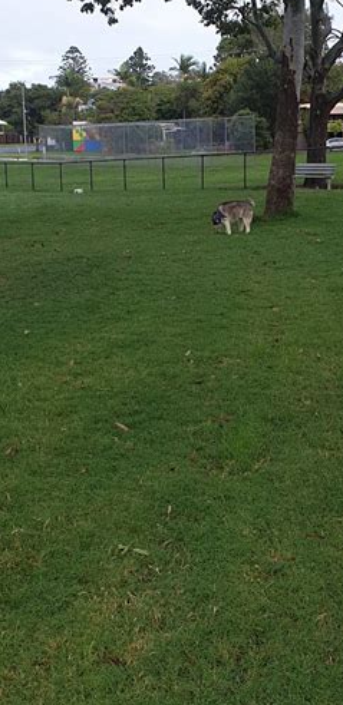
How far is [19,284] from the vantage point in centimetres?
963

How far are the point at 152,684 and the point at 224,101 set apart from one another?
51679 mm

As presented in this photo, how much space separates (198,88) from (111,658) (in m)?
60.1

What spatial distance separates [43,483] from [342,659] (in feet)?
6.72

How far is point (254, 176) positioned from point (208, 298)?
66.9ft

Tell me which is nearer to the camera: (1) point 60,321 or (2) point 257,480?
(2) point 257,480

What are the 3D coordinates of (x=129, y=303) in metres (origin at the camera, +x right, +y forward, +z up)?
(-0.42, 8.43, 0.51)

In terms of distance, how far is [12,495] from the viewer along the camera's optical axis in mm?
4327

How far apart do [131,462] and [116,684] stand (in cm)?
188

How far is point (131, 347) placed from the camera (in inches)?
269

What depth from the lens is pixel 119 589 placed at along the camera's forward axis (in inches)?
135

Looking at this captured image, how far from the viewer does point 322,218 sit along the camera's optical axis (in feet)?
48.3

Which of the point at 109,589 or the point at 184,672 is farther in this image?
the point at 109,589

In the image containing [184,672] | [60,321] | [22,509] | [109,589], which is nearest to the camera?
[184,672]

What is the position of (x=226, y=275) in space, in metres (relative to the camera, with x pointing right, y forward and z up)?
(0.65, 9.70, 0.91)

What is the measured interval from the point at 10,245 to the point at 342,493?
9.58 meters

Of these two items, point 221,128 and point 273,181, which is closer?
point 273,181

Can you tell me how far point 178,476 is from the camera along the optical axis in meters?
4.45

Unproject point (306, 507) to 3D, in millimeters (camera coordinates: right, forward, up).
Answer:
(667, 4029, -769)

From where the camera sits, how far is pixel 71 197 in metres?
22.7

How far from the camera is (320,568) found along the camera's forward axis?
3488 mm

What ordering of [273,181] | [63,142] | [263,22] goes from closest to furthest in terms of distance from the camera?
[273,181] → [263,22] → [63,142]

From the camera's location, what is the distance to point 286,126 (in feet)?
46.0
